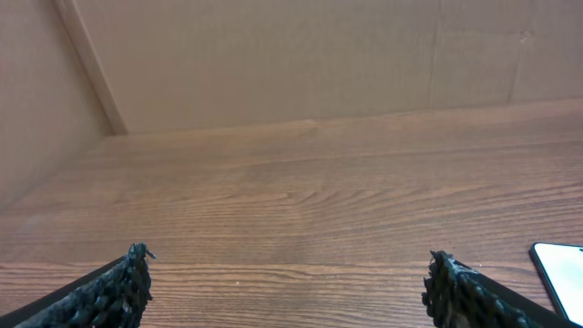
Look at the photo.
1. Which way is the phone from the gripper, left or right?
right
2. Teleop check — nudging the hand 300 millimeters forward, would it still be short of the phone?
no
